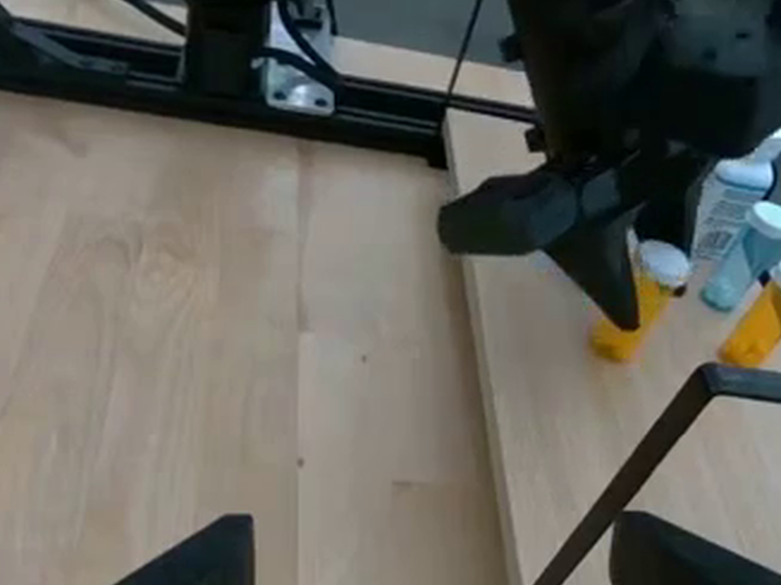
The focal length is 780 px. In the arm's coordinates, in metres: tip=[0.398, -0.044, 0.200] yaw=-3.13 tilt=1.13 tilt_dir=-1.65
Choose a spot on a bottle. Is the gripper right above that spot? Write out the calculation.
Bottle: at (770, 218)
Spot straight below the gripper: below the image
Error right in the image ≈ 0.235 m
Error up in the image ≈ 0.303 m
Image right, in the arm's axes = (cos(yaw), sin(yaw)) = (cos(-3.13), sin(-3.13)) = (-1.000, -0.012)
Image up, in the arm's axes = (-sin(yaw), cos(yaw)) = (0.012, -1.000)
Move = error right × image right + error up × image up = 0.235 × (-1.000, -0.012) + 0.303 × (0.012, -1.000) = (-0.231, -0.306) m
Target = tip + move = (0.398, -0.044) + (-0.231, -0.306) = (0.167, -0.350) m
Distance to move = √((-0.231)² + (-0.306)²) = 0.383 m
Lined up (within 0.02 m)? 0.383 ≥ 0.02, so no
